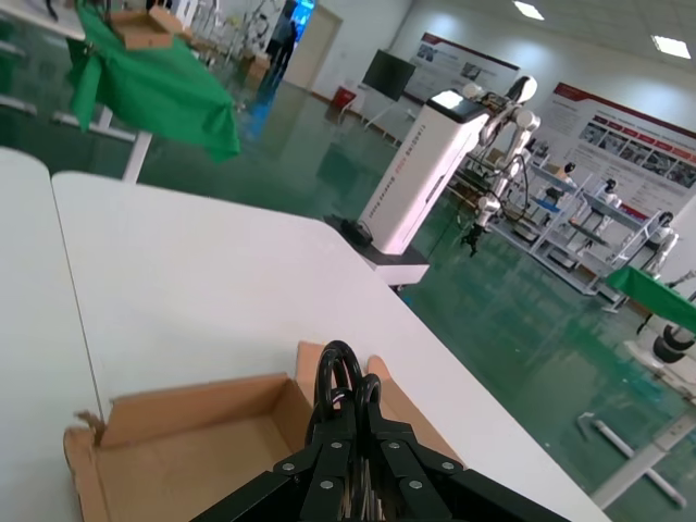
Between the spot at (116, 150) and the spot at (221, 309), the one lying at greater depth is the spot at (116, 150).
Measured from the camera, the spot at (3, 213) is 1.7ft away.
Between the spot at (97, 73) and the spot at (401, 284), the nearer to the camera turns out to be the spot at (97, 73).
The depth of the spot at (198, 495) is 1.1ft.
The spot at (36, 143) appears at a camera distance of 7.1ft.
